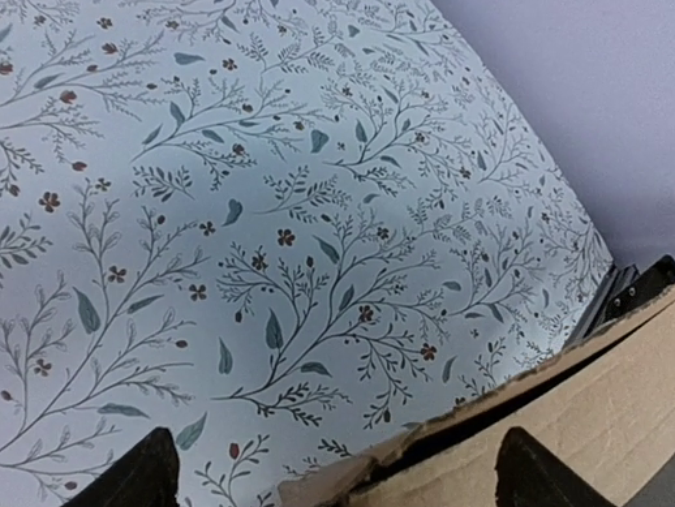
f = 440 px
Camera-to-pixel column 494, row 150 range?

About 23.8 inches from the camera.

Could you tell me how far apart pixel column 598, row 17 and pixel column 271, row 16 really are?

21.1 inches

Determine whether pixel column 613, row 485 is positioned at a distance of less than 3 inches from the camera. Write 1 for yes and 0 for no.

0

